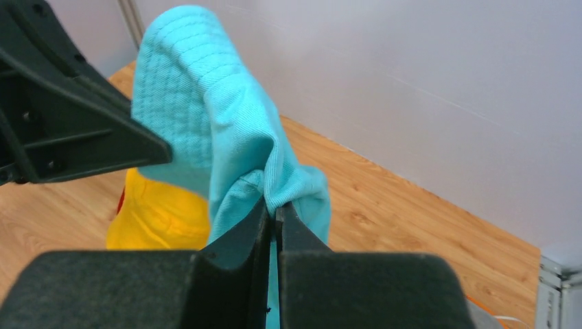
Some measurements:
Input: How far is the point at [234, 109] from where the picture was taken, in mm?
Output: approximately 144 mm
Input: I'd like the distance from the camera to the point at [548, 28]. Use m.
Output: approximately 0.366 m
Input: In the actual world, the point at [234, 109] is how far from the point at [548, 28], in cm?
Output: approximately 44.0 cm
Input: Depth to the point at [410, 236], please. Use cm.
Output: approximately 61.0 cm
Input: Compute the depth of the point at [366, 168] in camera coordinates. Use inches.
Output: approximately 27.3 in
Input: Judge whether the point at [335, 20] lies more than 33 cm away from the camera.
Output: yes
